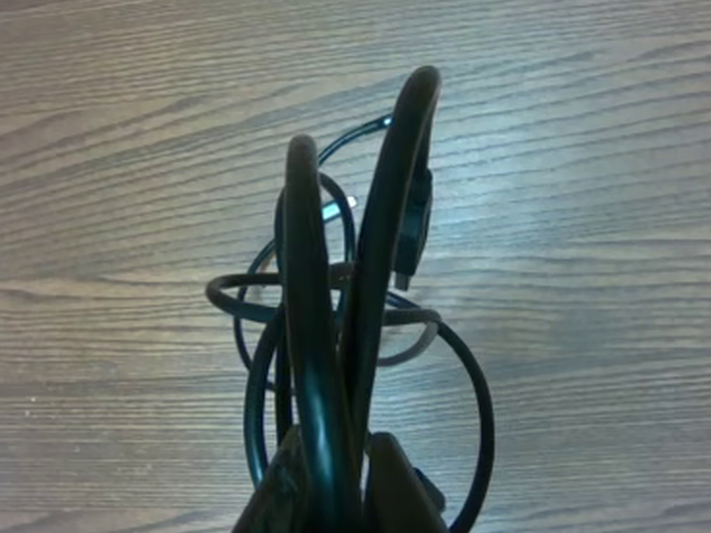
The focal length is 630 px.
[INFO] which farther the spot at x=690, y=84 or the spot at x=325, y=425: The spot at x=690, y=84
[INFO] distance camera to the spot at x=41, y=304: 0.45 m
[INFO] lens-to-spot at x=547, y=304 distance: 0.40 m
[INFO] the spot at x=178, y=130 depth: 0.43 m
[INFO] the spot at x=543, y=483 depth estimate: 0.40 m
[INFO] estimated depth of the spot at x=626, y=279: 0.39 m
